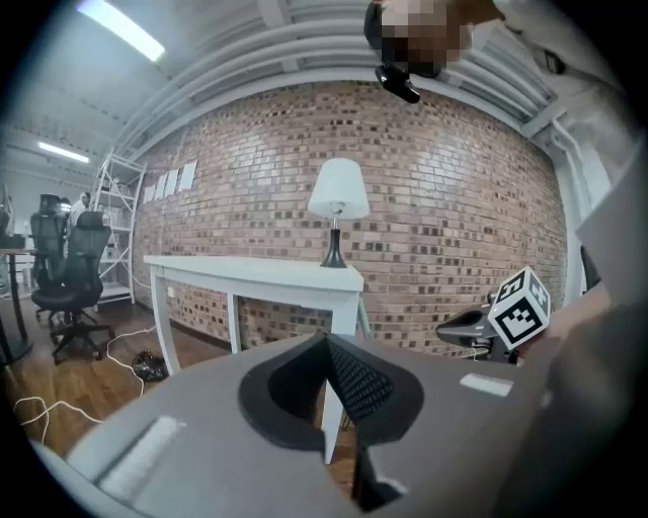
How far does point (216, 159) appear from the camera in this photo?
1017mm

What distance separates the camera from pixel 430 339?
2.705ft

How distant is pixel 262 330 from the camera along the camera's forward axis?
37.89 inches

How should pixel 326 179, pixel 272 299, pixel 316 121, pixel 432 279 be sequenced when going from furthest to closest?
pixel 316 121
pixel 432 279
pixel 326 179
pixel 272 299

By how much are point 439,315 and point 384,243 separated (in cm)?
61.0

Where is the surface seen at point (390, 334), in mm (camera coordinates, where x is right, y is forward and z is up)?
(422, 860, -480)

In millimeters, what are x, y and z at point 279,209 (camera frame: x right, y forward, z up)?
(-281, 945, 315)

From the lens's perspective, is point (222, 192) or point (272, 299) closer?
point (272, 299)

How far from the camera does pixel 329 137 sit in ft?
2.95

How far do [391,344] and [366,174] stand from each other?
1.10m

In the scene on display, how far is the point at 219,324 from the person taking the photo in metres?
1.01

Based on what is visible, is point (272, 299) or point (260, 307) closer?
point (272, 299)

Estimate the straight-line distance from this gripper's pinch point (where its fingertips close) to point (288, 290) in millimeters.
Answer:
229

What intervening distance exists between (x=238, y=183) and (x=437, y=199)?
4.573 ft

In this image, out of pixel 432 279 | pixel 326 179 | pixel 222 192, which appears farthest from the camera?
pixel 222 192

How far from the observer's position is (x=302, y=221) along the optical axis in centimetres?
92.8

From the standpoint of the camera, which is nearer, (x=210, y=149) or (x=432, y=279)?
(x=432, y=279)

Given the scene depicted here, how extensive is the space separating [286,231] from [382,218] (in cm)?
59.7

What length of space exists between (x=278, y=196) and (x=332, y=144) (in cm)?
51.7

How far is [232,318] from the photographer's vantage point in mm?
913

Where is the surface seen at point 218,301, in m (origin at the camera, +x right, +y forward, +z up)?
(-0.802, 1.010, -0.333)

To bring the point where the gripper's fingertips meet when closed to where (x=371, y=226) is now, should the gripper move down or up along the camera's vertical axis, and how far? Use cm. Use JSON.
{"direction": "up", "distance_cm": 24.6}

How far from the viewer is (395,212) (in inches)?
33.75

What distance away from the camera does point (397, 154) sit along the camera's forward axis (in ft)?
2.77

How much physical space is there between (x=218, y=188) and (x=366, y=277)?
4.201 ft

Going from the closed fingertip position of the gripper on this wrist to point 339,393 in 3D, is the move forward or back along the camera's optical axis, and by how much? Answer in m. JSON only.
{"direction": "back", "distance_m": 0.026}

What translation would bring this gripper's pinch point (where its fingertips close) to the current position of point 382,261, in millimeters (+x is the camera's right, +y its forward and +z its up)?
(340, 760, 35)
